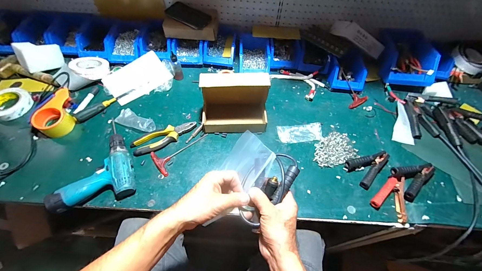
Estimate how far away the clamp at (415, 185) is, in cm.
59.7
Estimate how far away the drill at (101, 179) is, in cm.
58.2
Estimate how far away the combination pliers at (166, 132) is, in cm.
66.1
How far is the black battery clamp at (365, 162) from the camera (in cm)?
62.2
